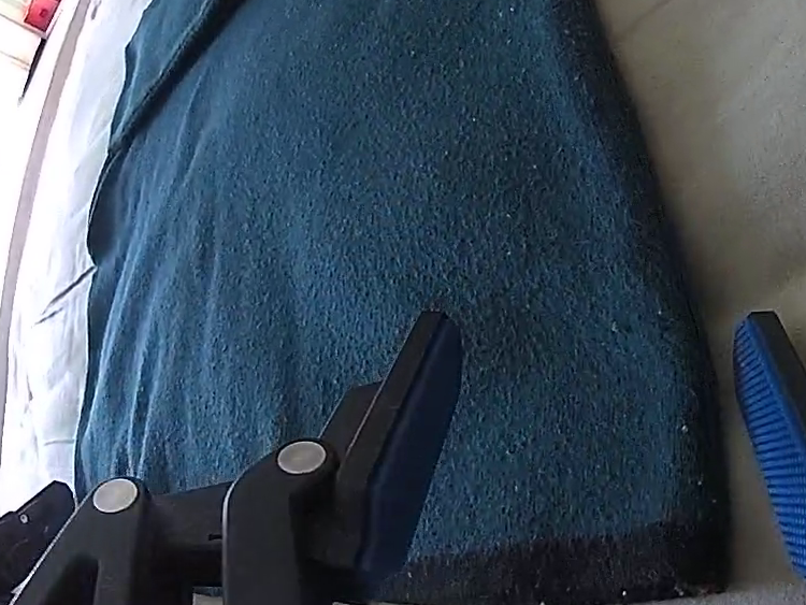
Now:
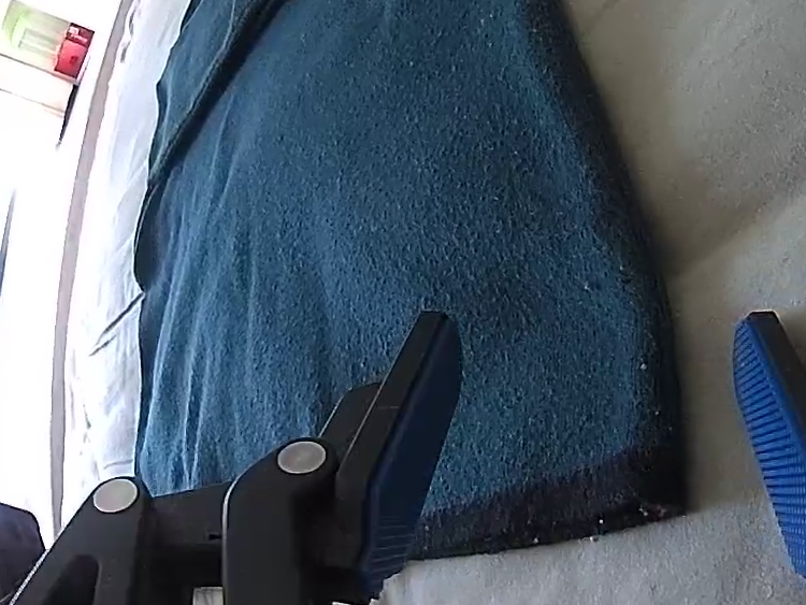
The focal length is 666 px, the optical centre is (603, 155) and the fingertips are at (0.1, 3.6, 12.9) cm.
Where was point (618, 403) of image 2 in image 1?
[650, 465]
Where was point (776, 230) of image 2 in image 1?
out of view
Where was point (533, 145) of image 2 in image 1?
[556, 160]
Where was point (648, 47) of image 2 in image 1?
[695, 65]
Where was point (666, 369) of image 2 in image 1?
[711, 433]
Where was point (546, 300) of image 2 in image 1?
[561, 337]
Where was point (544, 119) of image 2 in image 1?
[571, 133]
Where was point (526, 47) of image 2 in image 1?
[554, 49]
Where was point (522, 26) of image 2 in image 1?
[551, 25]
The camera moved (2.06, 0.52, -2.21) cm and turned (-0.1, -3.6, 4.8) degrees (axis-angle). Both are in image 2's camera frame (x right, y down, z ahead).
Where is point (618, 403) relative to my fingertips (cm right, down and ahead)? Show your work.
Match in image 1: (650, 465)
Lens distortion: large, but it has little effect on this depth
Corrected for the turn = (650, 465) rotated by (0.1, 3.6, -4.8) degrees = (718, 459)
Disparity in x = 718 - 618 = 100 px
Pixels from centre = 718 - 603 = 115 px
Depth = (focal length * move right - pixels from centre * move ahead) / disparity = (666 * 2.06 - 115 * (-2.21)) / 100 = (1371.96 - (-254.15)) / 100 = 1626.11 / 100 = 16.3 cm
Right of the camera ~ 0.4 cm
Down from the camera ~ 6.3 cm
Offset = (right, down, depth) - fingertips = (0.4, 6.3, 16.3) - (0.1, 3.6, 12.9) = (0.3, 2.7, 3.4) cm
Between the fingers? no
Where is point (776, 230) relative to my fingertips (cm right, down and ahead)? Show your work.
Match in image 1: out of view, so can't triangulate
Estimated depth ~ 15.4 cm
Right of the camera = (x - centre x) * depth / focal length = (776 - 603) * 15.4 / 666 = 4.0 cm
Down from the camera = (y - centre y) * depth / focal length = (230 - 155) * 15.4 / 666 = 1.7 cm
Offset = (right, down, depth) - fingertips = (4.0, 1.7, 15.4) - (0.1, 3.6, 12.9) = (3.9, -1.9, 2.5) cm
Between the fingers? no
